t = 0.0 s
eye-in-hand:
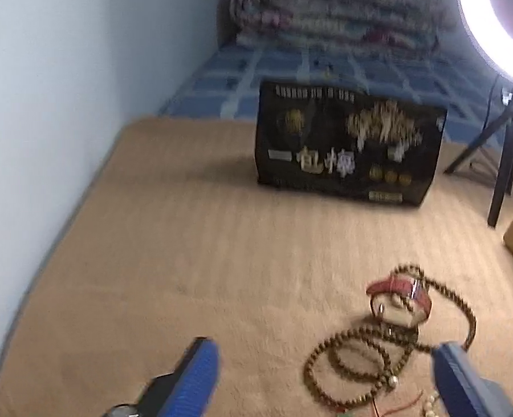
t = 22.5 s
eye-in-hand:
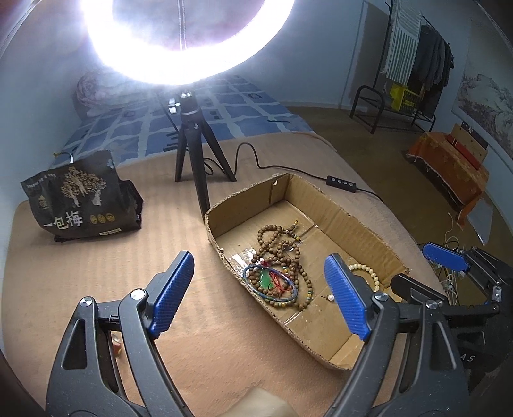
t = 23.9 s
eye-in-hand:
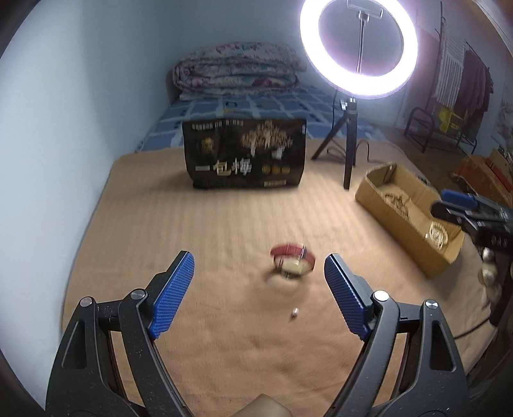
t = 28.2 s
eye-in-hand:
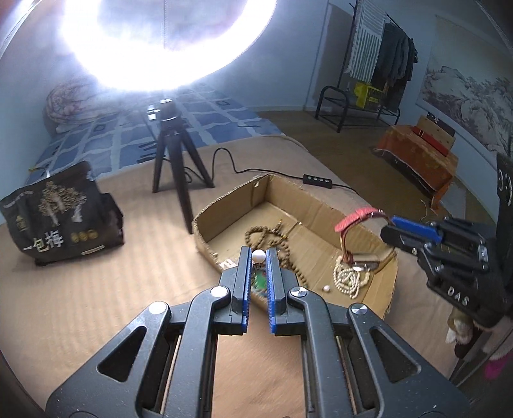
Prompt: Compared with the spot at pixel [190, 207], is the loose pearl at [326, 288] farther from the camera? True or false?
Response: False

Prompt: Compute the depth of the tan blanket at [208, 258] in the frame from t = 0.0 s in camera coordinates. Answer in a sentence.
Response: The tan blanket at [208, 258] in the frame from t = 0.0 s appears at a camera distance of 0.378 m.

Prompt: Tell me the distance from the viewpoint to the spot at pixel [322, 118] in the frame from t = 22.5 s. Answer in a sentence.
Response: The estimated depth of the spot at pixel [322, 118] in the frame from t = 22.5 s from the camera is 1.515 m.

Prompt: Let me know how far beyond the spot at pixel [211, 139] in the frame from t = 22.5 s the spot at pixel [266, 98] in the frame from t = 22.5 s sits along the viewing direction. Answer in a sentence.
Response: Along the optical axis, the spot at pixel [266, 98] in the frame from t = 22.5 s is offset behind the spot at pixel [211, 139] in the frame from t = 22.5 s by 0.532 m.

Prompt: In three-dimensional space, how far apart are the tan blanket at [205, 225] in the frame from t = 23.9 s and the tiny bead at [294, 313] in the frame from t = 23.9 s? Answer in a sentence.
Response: The Euclidean distance from the tan blanket at [205, 225] in the frame from t = 23.9 s to the tiny bead at [294, 313] in the frame from t = 23.9 s measures 0.207 m.

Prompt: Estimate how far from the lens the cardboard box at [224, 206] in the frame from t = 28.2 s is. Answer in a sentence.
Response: From where the picture was taken, the cardboard box at [224, 206] in the frame from t = 28.2 s is about 0.282 m away.

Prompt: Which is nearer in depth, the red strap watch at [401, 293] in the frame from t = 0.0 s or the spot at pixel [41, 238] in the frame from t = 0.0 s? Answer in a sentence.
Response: Of the red strap watch at [401, 293] in the frame from t = 0.0 s and the spot at pixel [41, 238] in the frame from t = 0.0 s, the shallower in depth is the red strap watch at [401, 293] in the frame from t = 0.0 s.

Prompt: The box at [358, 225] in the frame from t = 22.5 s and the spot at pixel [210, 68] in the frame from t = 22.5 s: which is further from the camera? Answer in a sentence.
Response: Between the spot at pixel [210, 68] in the frame from t = 22.5 s and the box at [358, 225] in the frame from t = 22.5 s, the one that lies farther from the camera is the box at [358, 225] in the frame from t = 22.5 s.

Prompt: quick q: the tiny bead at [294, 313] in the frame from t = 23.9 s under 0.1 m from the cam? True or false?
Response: False

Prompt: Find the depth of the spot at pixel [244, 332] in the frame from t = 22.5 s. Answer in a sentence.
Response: Relative to the camera, the spot at pixel [244, 332] in the frame from t = 22.5 s sits at a depth of 0.203 m.

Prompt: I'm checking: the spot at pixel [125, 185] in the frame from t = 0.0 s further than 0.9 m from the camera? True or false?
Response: False

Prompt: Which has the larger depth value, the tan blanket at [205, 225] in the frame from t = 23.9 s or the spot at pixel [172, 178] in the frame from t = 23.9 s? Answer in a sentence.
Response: Of the tan blanket at [205, 225] in the frame from t = 23.9 s and the spot at pixel [172, 178] in the frame from t = 23.9 s, the one with the larger depth is the spot at pixel [172, 178] in the frame from t = 23.9 s.

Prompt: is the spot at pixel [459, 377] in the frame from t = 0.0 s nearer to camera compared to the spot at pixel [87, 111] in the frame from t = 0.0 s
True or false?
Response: True

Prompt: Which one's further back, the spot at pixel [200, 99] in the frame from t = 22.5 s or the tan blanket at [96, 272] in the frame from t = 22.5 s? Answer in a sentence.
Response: Out of the spot at pixel [200, 99] in the frame from t = 22.5 s and the tan blanket at [96, 272] in the frame from t = 22.5 s, the one further from the camera is the spot at pixel [200, 99] in the frame from t = 22.5 s.

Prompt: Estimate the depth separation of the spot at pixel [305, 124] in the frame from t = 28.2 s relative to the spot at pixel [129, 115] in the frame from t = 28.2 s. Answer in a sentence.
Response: Relative to the spot at pixel [129, 115] in the frame from t = 28.2 s, the spot at pixel [305, 124] in the frame from t = 28.2 s is further back by 0.946 m.

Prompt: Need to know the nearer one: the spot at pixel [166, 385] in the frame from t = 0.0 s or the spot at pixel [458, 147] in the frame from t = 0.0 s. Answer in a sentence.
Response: In the depth comparison of the spot at pixel [166, 385] in the frame from t = 0.0 s and the spot at pixel [458, 147] in the frame from t = 0.0 s, the closer one is the spot at pixel [166, 385] in the frame from t = 0.0 s.

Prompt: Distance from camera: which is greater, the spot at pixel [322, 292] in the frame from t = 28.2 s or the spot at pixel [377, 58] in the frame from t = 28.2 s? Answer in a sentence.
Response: Comparing the spot at pixel [377, 58] in the frame from t = 28.2 s and the spot at pixel [322, 292] in the frame from t = 28.2 s, the more distant object is the spot at pixel [377, 58] in the frame from t = 28.2 s.

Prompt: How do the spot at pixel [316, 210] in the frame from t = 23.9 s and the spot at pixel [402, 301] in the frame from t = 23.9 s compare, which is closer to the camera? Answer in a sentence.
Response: In the comparison between the spot at pixel [316, 210] in the frame from t = 23.9 s and the spot at pixel [402, 301] in the frame from t = 23.9 s, the closer to the camera is the spot at pixel [402, 301] in the frame from t = 23.9 s.

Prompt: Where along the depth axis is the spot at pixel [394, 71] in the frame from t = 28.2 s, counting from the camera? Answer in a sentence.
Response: The spot at pixel [394, 71] in the frame from t = 28.2 s has a depth from the camera of 1.323 m.

